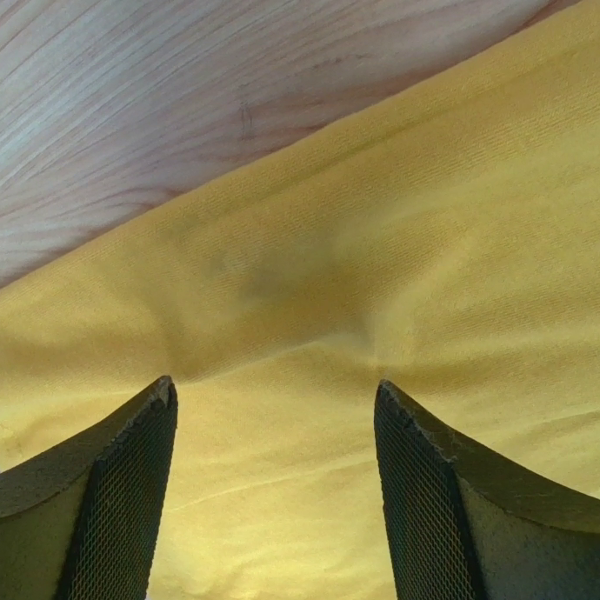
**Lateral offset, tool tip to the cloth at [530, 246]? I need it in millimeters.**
Roughly 56mm to the right for the cloth at [530, 246].

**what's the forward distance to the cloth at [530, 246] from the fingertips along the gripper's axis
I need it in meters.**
It's 0.010m.

